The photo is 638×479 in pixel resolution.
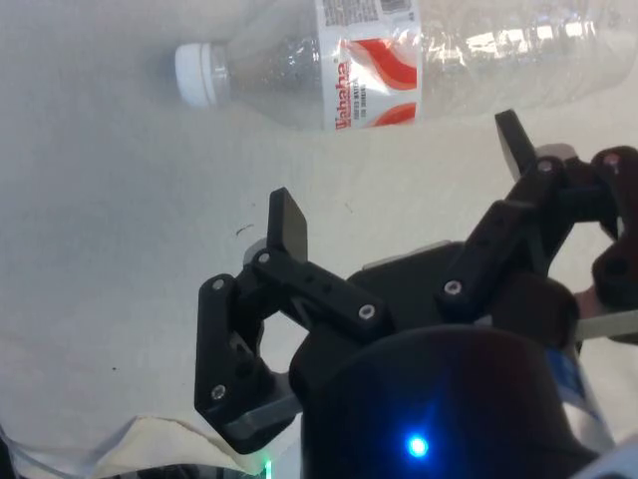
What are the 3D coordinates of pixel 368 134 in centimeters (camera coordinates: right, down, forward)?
(3.0, -7.5, 39.1)

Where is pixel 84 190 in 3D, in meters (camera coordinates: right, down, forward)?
(-0.158, -0.040, 0.407)

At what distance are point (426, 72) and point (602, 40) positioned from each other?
0.087m

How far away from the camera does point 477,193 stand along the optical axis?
0.434 meters

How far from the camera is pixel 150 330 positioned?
1.705ft

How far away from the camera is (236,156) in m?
0.396

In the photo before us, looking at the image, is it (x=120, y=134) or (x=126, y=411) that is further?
(x=126, y=411)

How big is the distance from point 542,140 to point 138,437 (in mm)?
488

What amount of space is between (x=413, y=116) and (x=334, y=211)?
0.447 feet

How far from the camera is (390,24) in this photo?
0.935ft

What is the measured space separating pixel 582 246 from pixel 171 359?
1.193 feet

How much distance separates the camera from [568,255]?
0.490m

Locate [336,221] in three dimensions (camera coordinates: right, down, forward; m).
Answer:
(0.011, -0.021, 0.443)

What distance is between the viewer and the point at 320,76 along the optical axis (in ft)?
0.959

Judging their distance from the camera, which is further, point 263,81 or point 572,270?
point 572,270

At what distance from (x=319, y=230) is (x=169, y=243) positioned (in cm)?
11.1

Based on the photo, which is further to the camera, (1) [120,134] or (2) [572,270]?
(2) [572,270]

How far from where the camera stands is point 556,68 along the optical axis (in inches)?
11.67

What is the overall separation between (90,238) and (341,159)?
0.190 m

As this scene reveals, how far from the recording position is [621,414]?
26.88 inches

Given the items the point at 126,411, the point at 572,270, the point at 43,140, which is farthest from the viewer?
the point at 126,411

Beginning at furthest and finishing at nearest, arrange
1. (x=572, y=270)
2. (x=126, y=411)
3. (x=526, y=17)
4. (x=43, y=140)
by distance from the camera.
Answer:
(x=126, y=411) → (x=572, y=270) → (x=43, y=140) → (x=526, y=17)

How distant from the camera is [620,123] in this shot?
1.311ft
